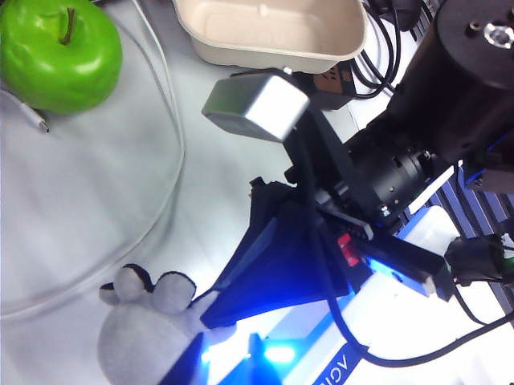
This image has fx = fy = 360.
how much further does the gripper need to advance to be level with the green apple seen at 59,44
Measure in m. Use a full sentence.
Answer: The along-axis distance from the fingertips to the green apple seen at 59,44 works out to 0.187 meters.
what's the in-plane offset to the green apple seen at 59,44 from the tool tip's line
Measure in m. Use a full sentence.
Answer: To aim the arm at the green apple seen at 59,44, jog it 0.124 meters left and 0.049 meters up.
